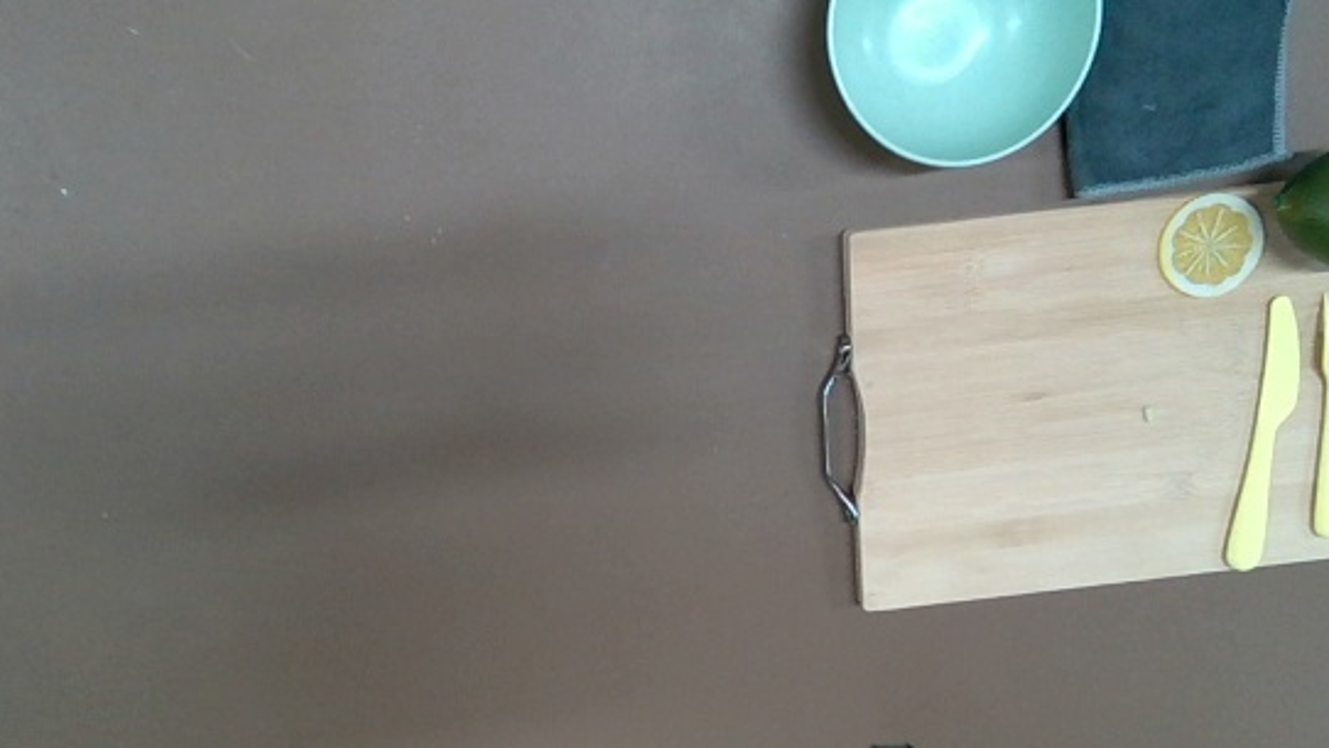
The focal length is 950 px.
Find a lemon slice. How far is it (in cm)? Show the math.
Position in the image: (1214, 241)
Edges: (1172, 285), (1250, 207)
Size in pixels = √((1250 - 1172)² + (285 - 207)²) = 110 px
True size ≈ 5.8 cm
Distance = focal length × true size / size in pixels = 950 × 5.8 / 110 = 50.1 cm
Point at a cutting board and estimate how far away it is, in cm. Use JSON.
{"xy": [1055, 425], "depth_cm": 56.0}
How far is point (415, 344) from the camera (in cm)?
54.1
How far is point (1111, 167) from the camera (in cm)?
52.1
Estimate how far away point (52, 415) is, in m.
0.546
